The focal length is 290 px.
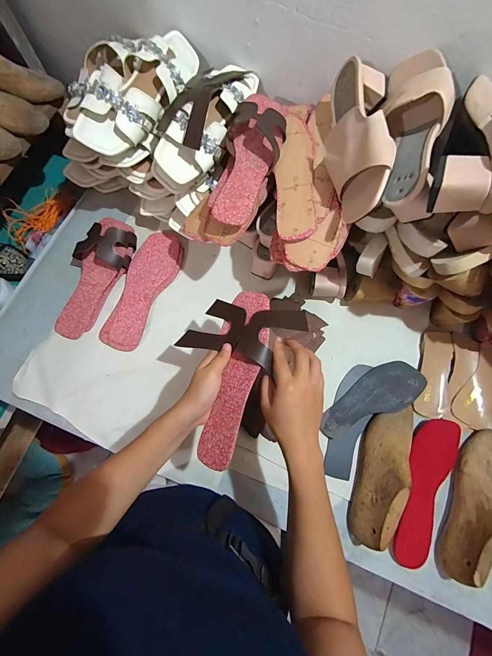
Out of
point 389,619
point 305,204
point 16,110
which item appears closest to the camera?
point 305,204

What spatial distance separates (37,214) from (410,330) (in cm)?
94.4

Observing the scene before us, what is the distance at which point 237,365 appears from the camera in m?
0.396

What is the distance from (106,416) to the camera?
0.527 metres

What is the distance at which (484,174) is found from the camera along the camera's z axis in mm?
310

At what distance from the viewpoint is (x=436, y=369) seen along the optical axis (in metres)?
0.561

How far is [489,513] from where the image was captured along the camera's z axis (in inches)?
17.47

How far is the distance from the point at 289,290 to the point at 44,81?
0.677 meters

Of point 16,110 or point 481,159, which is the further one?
point 16,110

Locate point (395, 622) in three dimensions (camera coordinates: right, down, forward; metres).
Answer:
(0.563, 1.109, 1.100)

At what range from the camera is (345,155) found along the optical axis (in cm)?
39.4

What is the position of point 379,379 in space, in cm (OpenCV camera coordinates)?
(24.9, 9.5, 54.3)

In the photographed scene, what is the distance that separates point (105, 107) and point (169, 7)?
22.9cm

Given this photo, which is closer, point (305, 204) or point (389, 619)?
point (305, 204)

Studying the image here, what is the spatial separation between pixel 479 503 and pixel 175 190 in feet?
2.334

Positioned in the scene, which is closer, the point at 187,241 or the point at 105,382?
the point at 105,382

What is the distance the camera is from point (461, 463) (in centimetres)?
51.0

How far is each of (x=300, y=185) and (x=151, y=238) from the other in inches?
12.43

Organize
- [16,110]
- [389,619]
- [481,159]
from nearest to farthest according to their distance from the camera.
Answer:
[481,159]
[16,110]
[389,619]

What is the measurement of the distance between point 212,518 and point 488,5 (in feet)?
2.368

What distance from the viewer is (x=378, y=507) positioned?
45.3cm

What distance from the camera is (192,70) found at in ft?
1.712

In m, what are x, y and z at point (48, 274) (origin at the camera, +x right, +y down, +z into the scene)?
(-0.397, -0.108, 0.588)
